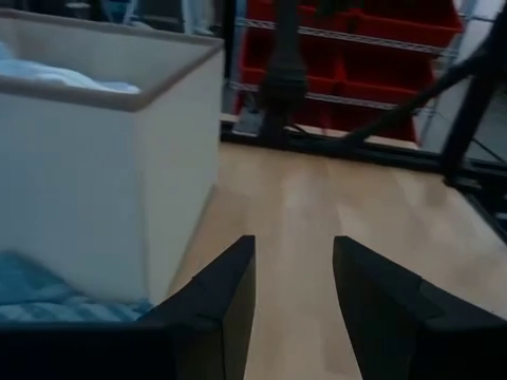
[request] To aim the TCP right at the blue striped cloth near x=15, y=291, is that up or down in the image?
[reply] down
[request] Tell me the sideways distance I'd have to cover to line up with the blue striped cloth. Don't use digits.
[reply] eighteen centimetres to the left
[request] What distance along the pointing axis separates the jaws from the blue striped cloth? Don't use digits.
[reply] ten centimetres
